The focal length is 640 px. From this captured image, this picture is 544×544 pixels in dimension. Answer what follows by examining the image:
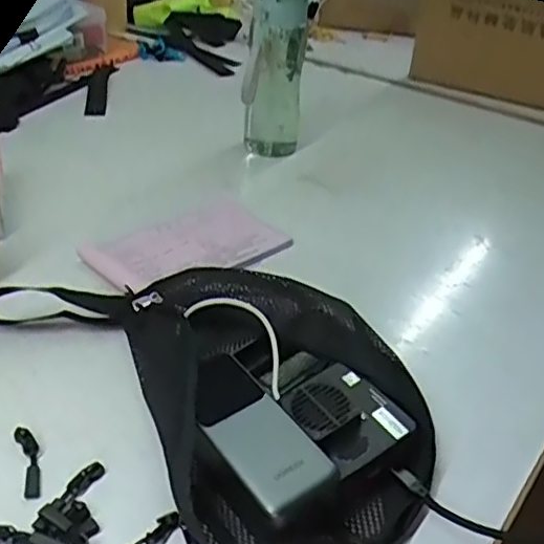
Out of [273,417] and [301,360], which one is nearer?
[273,417]

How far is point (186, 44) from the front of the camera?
1.164m

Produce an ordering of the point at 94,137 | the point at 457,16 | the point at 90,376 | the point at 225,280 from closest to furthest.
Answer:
the point at 90,376
the point at 225,280
the point at 94,137
the point at 457,16

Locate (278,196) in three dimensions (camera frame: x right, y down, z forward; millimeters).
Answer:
(7, -89, 764)

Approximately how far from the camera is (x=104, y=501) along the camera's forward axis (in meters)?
0.398

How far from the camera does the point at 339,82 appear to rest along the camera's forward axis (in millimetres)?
1066

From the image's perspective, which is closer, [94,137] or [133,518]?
[133,518]

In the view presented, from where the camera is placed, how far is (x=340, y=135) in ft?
3.715

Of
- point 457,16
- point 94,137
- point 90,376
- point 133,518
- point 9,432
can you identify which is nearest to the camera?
point 133,518

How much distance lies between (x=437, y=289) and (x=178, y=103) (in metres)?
0.538

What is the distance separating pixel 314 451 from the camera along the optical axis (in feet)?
1.263

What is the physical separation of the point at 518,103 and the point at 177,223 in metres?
0.650

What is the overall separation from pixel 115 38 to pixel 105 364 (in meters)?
0.851

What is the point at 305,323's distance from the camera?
503 mm

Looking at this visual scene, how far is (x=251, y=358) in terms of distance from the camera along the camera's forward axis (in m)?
0.511

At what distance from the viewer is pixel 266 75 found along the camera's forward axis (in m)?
0.776

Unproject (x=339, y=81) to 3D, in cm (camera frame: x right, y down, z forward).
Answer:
(10.8, -30.9, 106.6)

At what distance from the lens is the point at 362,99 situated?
3.525 feet

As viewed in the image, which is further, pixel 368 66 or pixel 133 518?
pixel 368 66

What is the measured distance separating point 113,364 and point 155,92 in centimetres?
63.7

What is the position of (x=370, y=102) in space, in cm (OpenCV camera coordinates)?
(16.1, -27.8, 107.5)

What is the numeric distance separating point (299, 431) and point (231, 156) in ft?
1.670

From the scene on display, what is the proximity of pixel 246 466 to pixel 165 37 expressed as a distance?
0.959m
